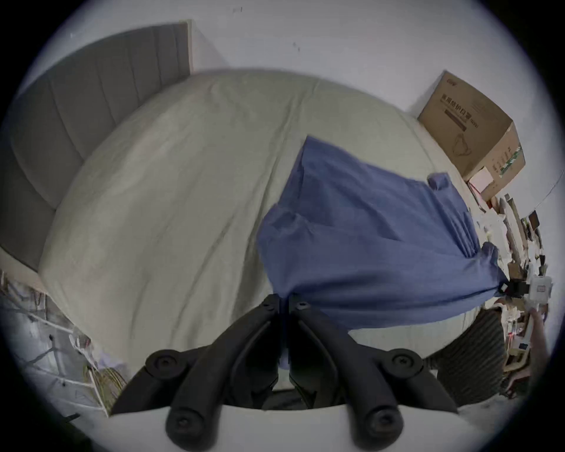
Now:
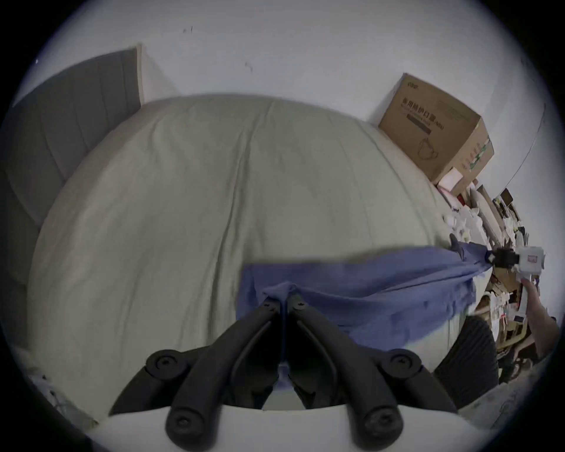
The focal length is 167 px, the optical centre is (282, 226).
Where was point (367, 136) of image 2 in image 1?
[405, 123]
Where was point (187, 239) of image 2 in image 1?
[246, 160]
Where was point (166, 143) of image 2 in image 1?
[224, 99]
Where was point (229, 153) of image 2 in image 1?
[283, 111]
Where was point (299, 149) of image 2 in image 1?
[343, 118]
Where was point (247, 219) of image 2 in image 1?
[298, 154]
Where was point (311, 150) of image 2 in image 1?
[353, 121]
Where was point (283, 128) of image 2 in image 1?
[329, 101]
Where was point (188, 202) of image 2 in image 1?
[248, 137]
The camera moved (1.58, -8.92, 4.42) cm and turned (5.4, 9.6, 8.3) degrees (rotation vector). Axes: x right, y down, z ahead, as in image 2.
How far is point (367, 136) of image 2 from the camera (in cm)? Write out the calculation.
Match in image 1: (405, 123)
Lens distortion: too large to triangulate
Estimated depth: about 66.3 cm
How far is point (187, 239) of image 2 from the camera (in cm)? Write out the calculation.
Match in image 1: (246, 160)
Lens distortion: too large to triangulate
Estimated depth: about 20.6 cm
